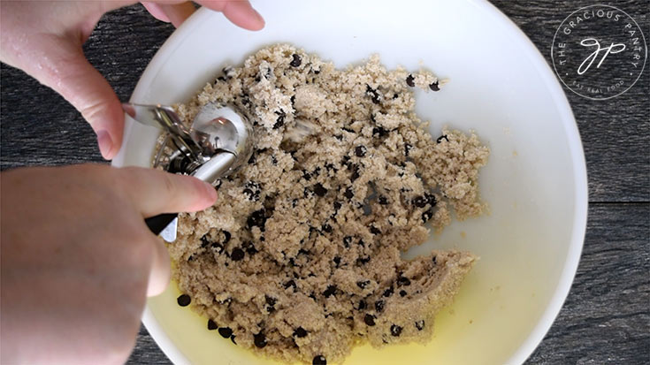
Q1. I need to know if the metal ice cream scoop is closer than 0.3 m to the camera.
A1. No

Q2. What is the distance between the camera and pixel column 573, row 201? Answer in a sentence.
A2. The depth is 0.539 m.

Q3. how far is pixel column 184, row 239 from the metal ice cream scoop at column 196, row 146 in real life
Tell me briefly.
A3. Just about 0.060 m.

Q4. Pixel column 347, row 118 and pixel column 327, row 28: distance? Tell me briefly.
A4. 0.064 m

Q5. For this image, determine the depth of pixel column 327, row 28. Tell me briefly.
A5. Approximately 0.584 m.

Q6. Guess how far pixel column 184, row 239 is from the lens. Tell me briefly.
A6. Approximately 0.558 m.

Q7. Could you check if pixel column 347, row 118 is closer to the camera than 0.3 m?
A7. No

